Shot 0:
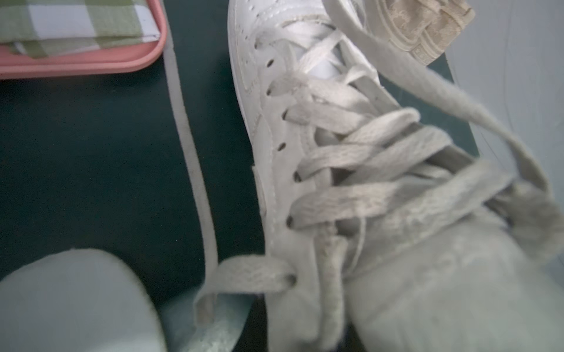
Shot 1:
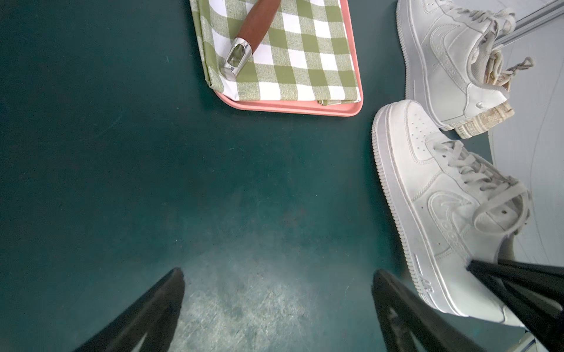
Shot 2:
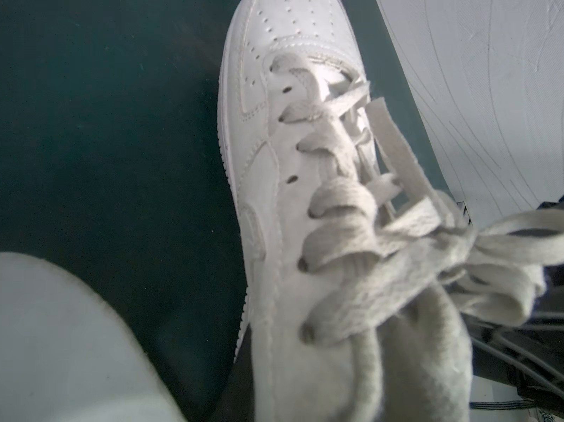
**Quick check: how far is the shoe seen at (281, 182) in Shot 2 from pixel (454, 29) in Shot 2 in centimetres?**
approx. 48.1 cm

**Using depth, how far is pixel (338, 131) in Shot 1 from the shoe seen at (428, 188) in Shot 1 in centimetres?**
approx. 13.5 cm

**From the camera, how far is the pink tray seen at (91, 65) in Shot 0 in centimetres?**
approx. 11.0 cm

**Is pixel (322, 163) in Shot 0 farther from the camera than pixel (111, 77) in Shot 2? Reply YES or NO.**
NO

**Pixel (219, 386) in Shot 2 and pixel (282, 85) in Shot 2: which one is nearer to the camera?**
pixel (282, 85) in Shot 2

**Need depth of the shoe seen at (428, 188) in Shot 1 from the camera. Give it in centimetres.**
approx. 25.7 cm

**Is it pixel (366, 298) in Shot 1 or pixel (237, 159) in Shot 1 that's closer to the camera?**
pixel (237, 159) in Shot 1

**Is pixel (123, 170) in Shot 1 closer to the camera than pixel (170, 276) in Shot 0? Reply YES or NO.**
NO

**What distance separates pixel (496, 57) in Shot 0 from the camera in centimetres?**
approx. 37.9 cm

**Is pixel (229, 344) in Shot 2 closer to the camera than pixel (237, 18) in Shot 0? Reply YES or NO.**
NO

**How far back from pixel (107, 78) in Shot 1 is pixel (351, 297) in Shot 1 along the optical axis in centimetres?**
approx. 8.0 cm

